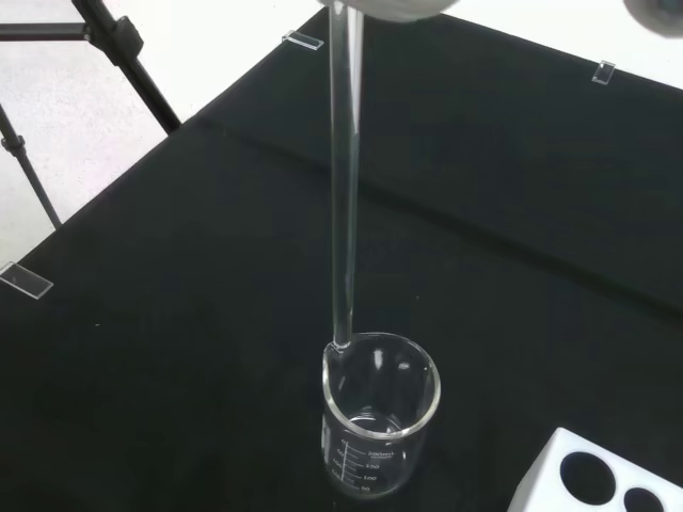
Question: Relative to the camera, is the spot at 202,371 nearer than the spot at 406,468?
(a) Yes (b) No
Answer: (b) No

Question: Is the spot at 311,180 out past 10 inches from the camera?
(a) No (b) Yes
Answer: (b) Yes

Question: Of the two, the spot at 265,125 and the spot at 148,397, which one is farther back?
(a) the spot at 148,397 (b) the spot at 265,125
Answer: (b) the spot at 265,125

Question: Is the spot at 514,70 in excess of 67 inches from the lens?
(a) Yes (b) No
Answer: (b) No

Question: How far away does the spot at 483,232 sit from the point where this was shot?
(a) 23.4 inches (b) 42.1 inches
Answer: (a) 23.4 inches

